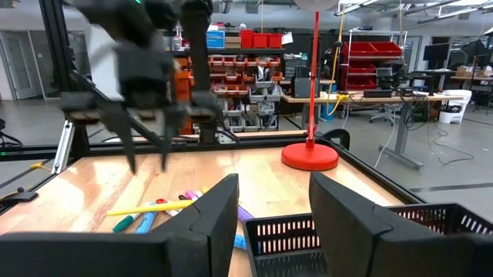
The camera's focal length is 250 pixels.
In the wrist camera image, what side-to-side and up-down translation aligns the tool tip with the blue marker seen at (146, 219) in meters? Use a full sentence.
In the wrist camera view, aligning the jaws with the blue marker seen at (146, 219) takes a move of 0.175 meters to the left and 0.208 meters down.

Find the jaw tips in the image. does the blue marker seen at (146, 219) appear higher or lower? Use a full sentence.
In the image, the blue marker seen at (146, 219) appears lower than the jaw tips.

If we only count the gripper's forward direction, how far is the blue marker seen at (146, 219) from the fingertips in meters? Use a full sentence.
Only counting the approach direction, the blue marker seen at (146, 219) is forward of the fingertip plane by 0.235 meters.

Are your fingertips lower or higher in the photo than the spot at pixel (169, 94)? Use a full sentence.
In the photo, the fingertips appear lower than the spot at pixel (169, 94).

